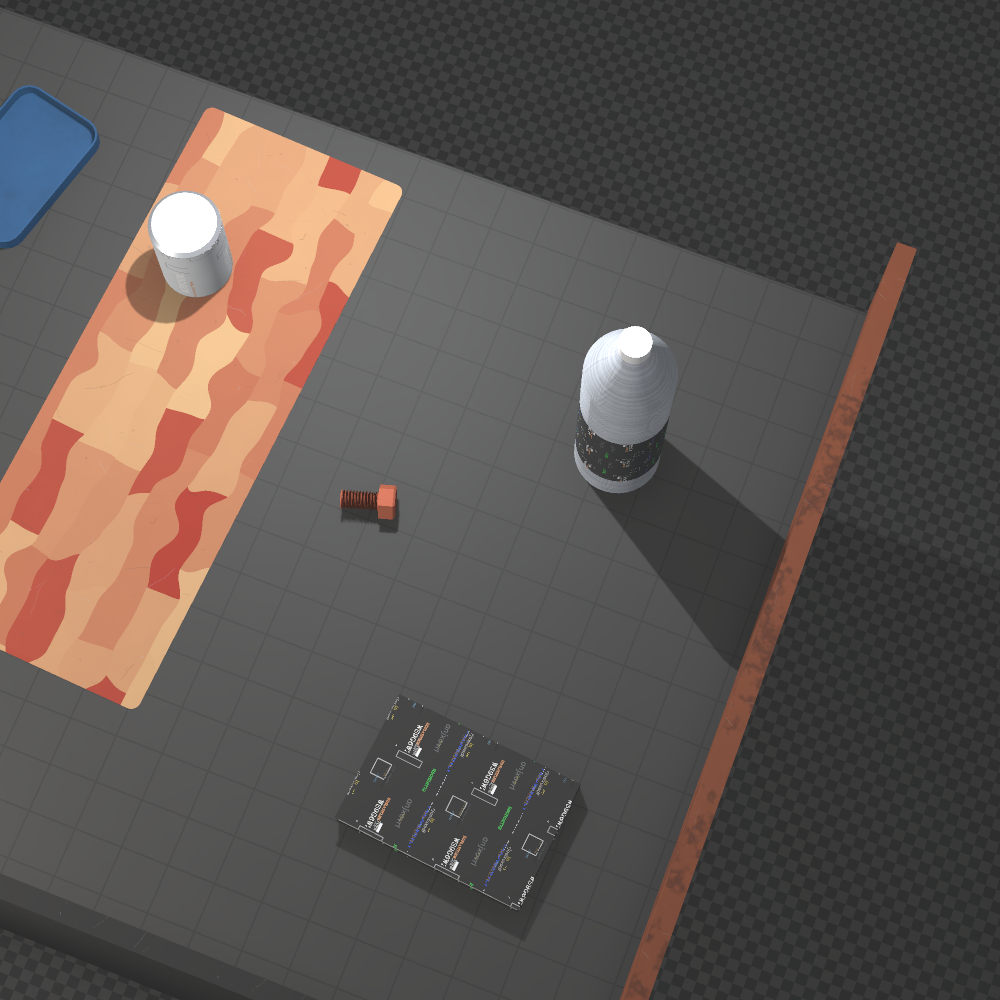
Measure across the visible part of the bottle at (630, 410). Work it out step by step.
Real span: about 8.6 cm
Endpoints: (579, 399), (668, 419)
Span in pixels = sqrt((668 - 579)^2 + (419 - 399)^2) = 91 px
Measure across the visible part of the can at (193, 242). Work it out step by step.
Real span: about 7.2 cm
Endpoints: (156, 253), (225, 234)
Span in pixels = sqrt((225 - 156)^2 + (253 - 234)^2) = 72 px
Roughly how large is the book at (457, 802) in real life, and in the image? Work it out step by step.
Real span: about 19.8 cm
Endpoints: (366, 756), (549, 848)
Span in pixels = sqrt((549 - 366)^2 + (848 - 756)^2) = 205 px
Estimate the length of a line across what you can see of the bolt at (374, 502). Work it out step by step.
Real span: about 5.8 cm
Endpoints: (340, 502), (396, 502)
Span in pixels = 396 - 340 = 56 px
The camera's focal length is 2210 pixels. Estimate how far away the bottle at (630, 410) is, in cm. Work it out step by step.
Depth = focal length * real span / span in pixels = 2210 * 8.6 / 91 = 208.9 cm
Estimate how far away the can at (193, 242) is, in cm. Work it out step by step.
Depth = focal length * real span / span in pixels = 2210 * 7.2 / 72 = 221.0 cm
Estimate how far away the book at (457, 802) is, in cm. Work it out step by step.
Depth = focal length * real span / span in pixels = 2210 * 19.8 / 205 = 213.5 cm
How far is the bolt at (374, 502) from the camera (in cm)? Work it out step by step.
Depth = focal length * real span / span in pixels = 2210 * 5.8 / 56 = 228.9 cm
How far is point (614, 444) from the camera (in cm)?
210.5
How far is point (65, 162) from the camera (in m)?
2.35
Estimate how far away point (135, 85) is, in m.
2.38
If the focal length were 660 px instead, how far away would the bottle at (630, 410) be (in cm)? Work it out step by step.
Depth = focal length * real span / span in pixels = 660 * 8.6 / 91 = 62.4 cm
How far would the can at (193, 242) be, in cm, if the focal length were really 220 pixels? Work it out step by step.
Depth = focal length * real span / span in pixels = 220 * 7.2 / 72 = 22.0 cm
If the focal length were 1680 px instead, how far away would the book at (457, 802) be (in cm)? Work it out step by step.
Depth = focal length * real span / span in pixels = 1680 * 19.8 / 205 = 162.3 cm
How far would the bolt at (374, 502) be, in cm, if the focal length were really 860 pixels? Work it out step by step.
Depth = focal length * real span / span in pixels = 860 * 5.8 / 56 = 89.1 cm
